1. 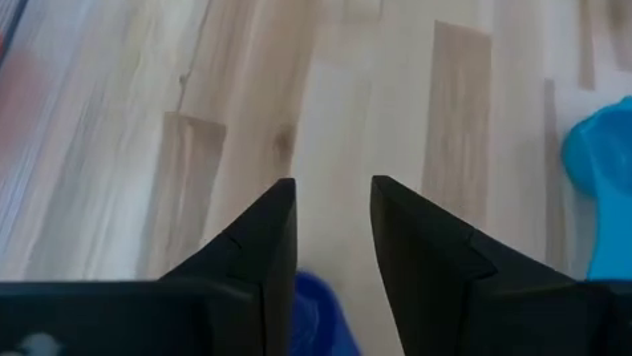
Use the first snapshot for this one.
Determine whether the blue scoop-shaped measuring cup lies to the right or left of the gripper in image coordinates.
right
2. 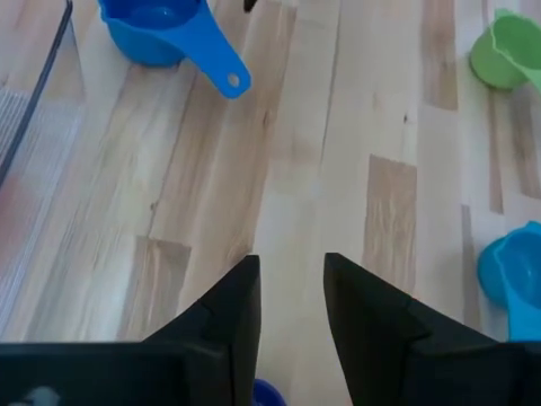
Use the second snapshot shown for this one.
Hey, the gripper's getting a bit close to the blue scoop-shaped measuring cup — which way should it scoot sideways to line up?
right
